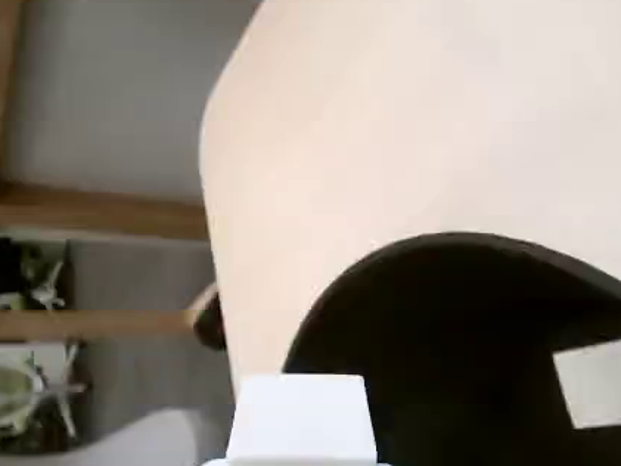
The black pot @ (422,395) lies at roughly 20.0cm from the camera.
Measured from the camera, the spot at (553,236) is 20.1cm away.
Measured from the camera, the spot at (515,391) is 20.6cm away.
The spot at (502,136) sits 22.6cm from the camera.
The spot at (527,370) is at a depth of 20.4cm.
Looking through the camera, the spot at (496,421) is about 20.8cm away.
